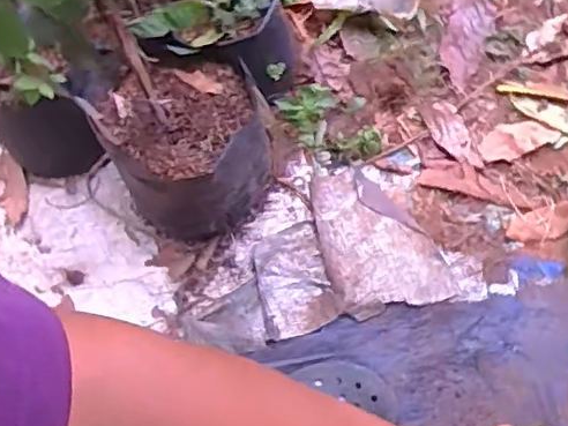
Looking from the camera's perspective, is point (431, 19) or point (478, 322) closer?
point (478, 322)

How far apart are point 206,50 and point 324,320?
0.357 metres

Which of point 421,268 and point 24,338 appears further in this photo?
point 421,268

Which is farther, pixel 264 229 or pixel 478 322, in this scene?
pixel 264 229

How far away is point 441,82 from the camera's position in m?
0.927

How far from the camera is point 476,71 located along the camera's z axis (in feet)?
3.085

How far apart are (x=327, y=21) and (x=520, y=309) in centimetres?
49.8

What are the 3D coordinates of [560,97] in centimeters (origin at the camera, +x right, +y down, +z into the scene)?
(40.1, -16.7, 92.6)

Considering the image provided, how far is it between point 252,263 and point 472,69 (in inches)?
16.89

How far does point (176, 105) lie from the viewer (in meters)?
0.774

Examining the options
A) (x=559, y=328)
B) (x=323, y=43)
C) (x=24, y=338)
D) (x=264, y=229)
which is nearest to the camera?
(x=24, y=338)

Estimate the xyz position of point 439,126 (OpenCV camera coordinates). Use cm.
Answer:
(21.9, -12.2, 90.6)

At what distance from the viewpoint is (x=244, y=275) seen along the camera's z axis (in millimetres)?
860

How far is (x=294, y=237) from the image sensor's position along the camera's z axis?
0.848 metres

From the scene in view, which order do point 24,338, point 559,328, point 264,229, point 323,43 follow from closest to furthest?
point 24,338 < point 559,328 < point 264,229 < point 323,43

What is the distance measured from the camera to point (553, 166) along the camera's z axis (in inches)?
34.45

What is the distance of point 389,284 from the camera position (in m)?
0.804

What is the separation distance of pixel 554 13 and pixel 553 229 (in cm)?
35.5

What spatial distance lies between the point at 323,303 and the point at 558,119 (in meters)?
0.440

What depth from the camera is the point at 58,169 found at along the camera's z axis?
94.2cm

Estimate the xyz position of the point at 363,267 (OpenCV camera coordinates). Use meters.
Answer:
(0.100, 0.069, 0.812)

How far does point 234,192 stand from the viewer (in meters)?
0.810

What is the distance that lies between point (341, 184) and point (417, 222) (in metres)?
0.115
